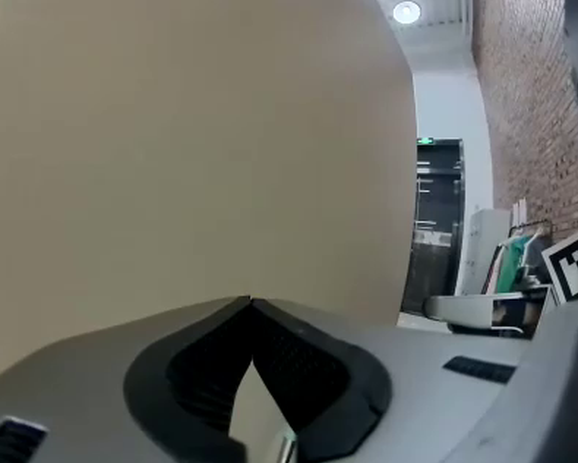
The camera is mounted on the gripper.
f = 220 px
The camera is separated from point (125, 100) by eighty-six millimetres.
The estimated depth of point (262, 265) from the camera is one hundred ninety millimetres.
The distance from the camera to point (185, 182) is one hundred twenty-five millimetres.
